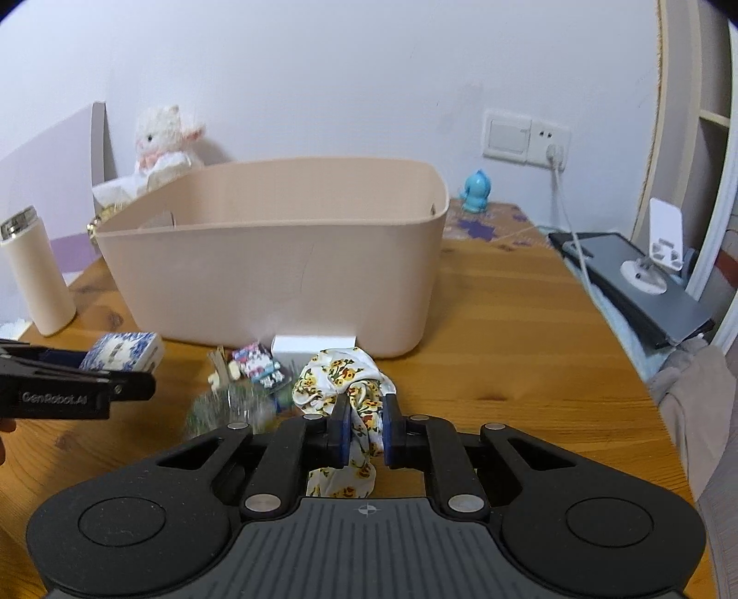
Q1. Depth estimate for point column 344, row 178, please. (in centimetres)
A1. Roughly 35.6 cm from the viewpoint.

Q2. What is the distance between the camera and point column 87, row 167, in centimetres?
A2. Somewhere near 49.6 cm.

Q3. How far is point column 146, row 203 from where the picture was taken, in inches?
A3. 11.6 in, roughly.

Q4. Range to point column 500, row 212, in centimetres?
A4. That's 55.0 cm.

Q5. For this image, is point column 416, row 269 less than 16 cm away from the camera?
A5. No

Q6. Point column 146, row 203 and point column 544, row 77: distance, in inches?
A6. Roughly 25.5 in.

